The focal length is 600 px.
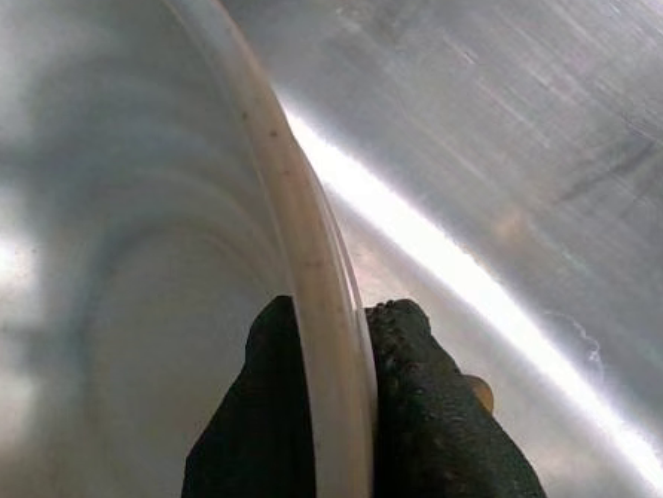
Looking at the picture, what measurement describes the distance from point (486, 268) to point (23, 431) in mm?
251

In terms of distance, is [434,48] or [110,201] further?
[434,48]

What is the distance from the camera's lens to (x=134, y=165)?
0.400 feet

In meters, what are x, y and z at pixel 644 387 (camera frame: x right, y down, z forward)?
(0.174, 0.077, 0.336)

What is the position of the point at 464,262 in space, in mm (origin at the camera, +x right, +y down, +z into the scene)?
(72, 8, 329)

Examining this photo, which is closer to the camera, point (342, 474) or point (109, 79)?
point (342, 474)

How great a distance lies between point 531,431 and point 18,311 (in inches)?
10.88

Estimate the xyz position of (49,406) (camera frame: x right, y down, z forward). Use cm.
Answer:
(-7.0, 3.9, 14.1)

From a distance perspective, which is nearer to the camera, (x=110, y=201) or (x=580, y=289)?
(x=110, y=201)

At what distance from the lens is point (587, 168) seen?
0.929ft

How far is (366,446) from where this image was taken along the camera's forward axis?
0.206 feet

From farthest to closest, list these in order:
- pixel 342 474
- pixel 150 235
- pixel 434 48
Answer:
pixel 434 48, pixel 150 235, pixel 342 474

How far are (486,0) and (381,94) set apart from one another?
0.061 metres

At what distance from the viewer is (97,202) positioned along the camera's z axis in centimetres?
13.2

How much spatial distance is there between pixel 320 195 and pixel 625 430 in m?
0.342

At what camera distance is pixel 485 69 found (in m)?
0.272

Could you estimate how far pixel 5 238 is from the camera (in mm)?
138

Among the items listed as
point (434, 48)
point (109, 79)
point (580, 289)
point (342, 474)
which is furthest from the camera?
point (580, 289)

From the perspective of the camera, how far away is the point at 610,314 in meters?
0.323

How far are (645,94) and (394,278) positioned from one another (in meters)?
0.140

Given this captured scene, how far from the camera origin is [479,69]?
273 millimetres

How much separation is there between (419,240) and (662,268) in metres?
0.118

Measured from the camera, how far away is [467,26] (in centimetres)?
26.4
